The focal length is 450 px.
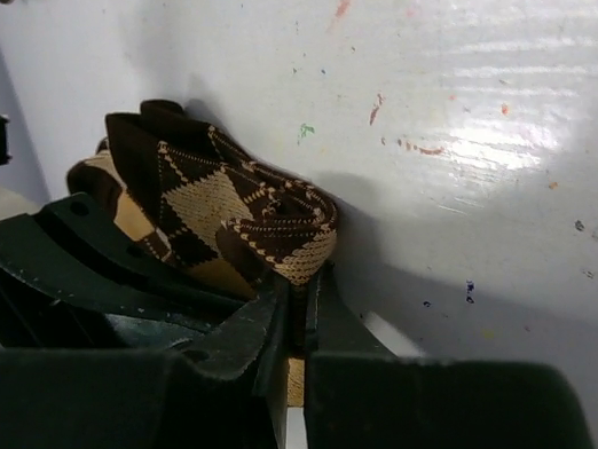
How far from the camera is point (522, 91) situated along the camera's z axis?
0.276 ft

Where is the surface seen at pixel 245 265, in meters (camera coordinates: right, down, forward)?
(-0.017, 0.013, 0.149)

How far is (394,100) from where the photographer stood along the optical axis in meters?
0.110

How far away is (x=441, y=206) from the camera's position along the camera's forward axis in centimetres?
10.9

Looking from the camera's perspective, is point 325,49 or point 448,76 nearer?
point 448,76

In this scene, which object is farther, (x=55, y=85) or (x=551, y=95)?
(x=55, y=85)

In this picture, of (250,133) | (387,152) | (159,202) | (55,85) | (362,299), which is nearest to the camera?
(387,152)

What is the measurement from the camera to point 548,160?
0.278ft

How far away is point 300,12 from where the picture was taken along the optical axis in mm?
126

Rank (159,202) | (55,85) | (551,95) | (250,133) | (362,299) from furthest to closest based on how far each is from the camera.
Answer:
(55,85), (159,202), (250,133), (362,299), (551,95)

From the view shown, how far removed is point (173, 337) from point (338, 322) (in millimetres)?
93

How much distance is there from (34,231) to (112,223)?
1.23 inches

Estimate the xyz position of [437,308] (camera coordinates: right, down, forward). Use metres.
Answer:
(0.038, 0.023, 0.121)

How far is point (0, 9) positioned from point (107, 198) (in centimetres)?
38.9

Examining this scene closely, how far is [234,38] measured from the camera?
0.155 m

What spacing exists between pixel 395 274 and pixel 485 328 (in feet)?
0.095

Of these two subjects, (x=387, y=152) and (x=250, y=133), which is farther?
(x=250, y=133)

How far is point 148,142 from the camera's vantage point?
7.25 inches

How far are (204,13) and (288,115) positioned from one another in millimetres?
56

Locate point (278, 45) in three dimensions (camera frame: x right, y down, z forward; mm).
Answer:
(-6, -55, 138)

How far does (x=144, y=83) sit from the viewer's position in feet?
0.756

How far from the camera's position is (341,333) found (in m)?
0.086

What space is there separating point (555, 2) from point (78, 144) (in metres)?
0.398
